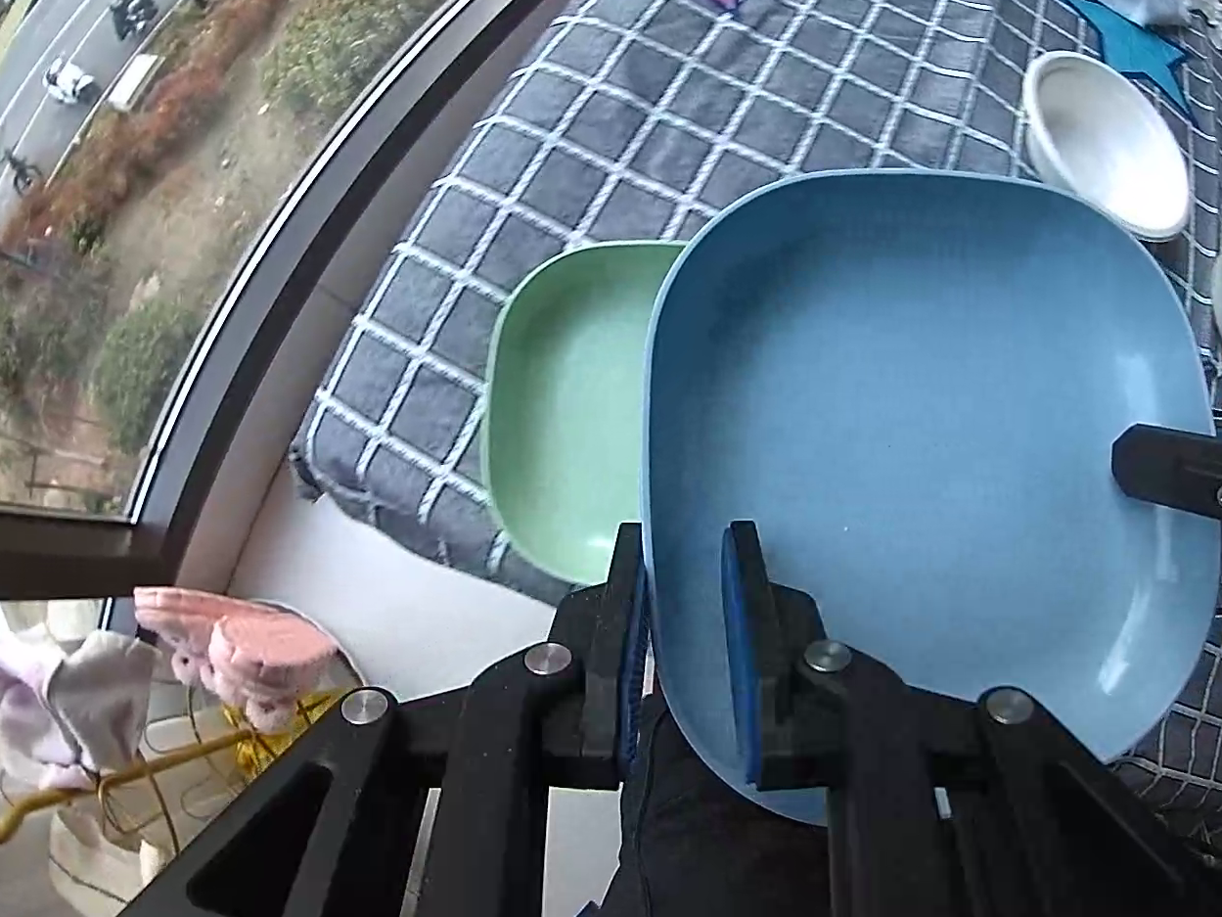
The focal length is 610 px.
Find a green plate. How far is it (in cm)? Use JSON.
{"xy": [571, 397], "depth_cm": 25.0}
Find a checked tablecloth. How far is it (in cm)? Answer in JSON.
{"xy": [796, 47], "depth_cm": 30.9}
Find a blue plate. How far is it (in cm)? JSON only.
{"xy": [924, 429], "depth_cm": 13.1}
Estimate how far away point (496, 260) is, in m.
0.272
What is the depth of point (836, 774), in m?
0.060
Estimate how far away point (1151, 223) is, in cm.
25.7
